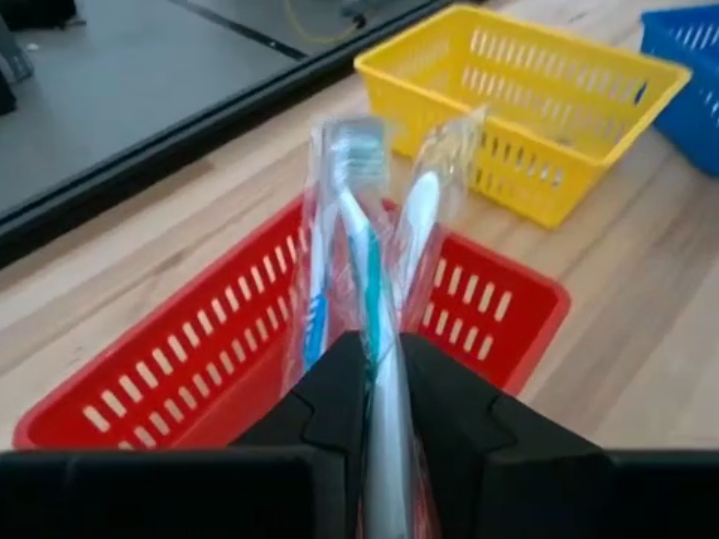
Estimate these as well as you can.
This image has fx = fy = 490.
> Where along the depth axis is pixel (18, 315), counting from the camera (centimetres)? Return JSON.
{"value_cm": 23.7}
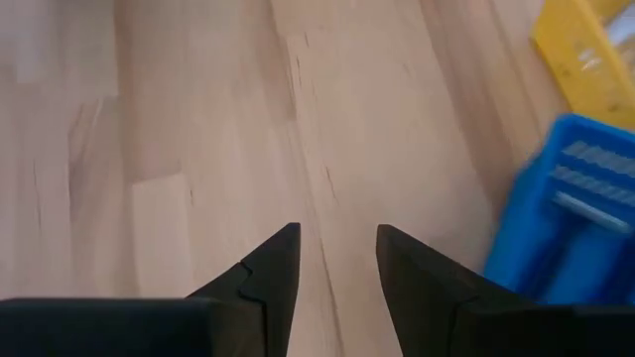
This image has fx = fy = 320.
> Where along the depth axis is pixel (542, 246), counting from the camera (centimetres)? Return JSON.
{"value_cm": 19.6}
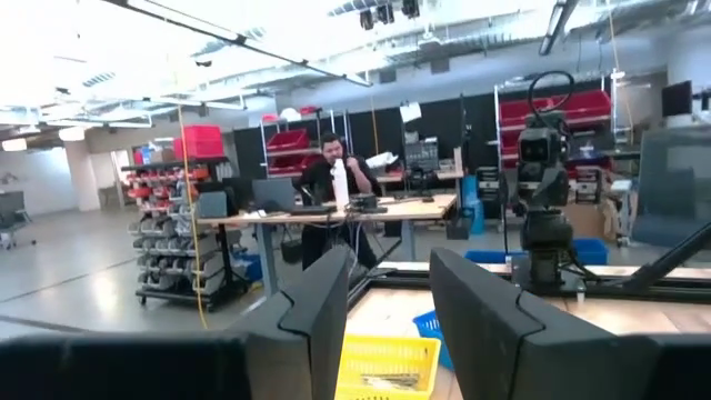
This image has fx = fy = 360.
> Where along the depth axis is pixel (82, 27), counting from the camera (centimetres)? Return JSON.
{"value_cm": 381.8}
